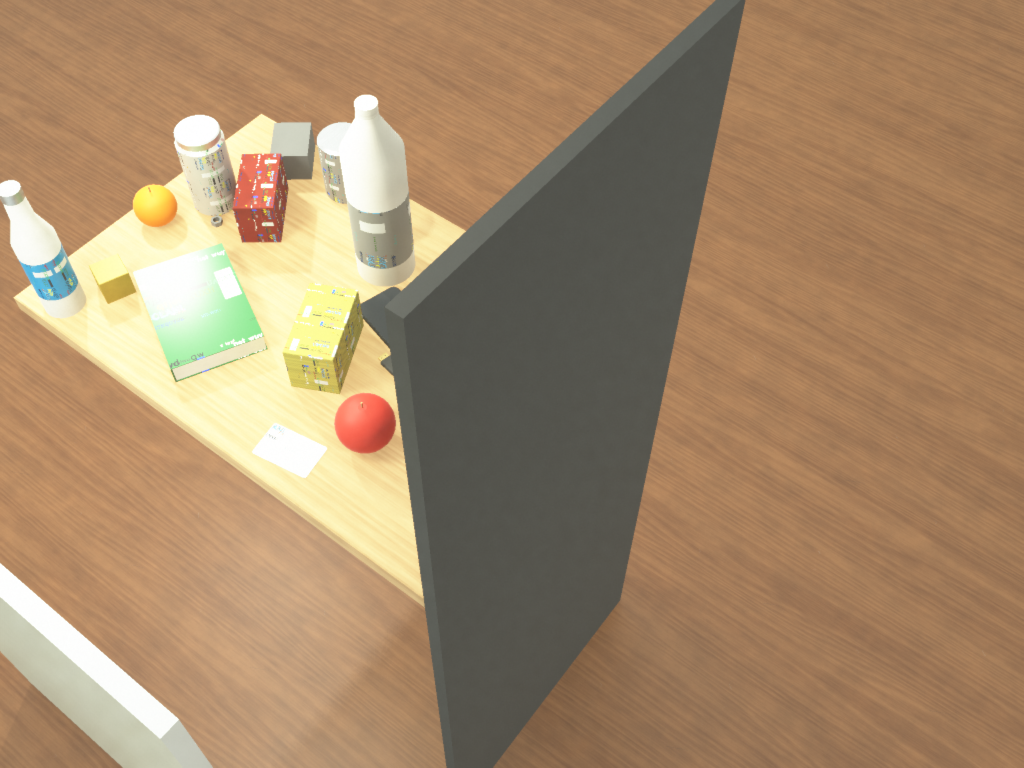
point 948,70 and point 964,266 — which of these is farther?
point 948,70

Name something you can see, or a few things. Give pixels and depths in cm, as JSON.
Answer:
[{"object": "book", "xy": [199, 312], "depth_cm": 156.8}, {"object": "box", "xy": [261, 198], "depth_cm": 164.0}]

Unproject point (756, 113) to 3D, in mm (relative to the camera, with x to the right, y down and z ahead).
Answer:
(713, -788, 3193)

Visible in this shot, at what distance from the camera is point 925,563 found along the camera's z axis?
2.353 metres

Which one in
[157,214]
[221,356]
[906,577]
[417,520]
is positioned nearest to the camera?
[417,520]

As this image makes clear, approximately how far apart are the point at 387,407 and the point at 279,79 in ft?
6.958

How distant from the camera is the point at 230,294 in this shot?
1588mm

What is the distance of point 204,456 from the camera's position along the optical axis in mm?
2495

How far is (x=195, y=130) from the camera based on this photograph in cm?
161.8

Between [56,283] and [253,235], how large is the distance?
0.959ft

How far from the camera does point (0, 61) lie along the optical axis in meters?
3.303

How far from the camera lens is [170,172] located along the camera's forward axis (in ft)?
9.943

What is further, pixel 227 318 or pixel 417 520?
pixel 227 318

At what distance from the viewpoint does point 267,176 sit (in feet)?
5.470

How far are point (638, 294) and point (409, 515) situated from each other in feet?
1.338

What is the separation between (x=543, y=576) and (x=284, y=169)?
751 mm

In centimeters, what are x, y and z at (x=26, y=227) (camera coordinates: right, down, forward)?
(-65.0, -20.9, 146.6)

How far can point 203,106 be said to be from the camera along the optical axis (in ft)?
10.471
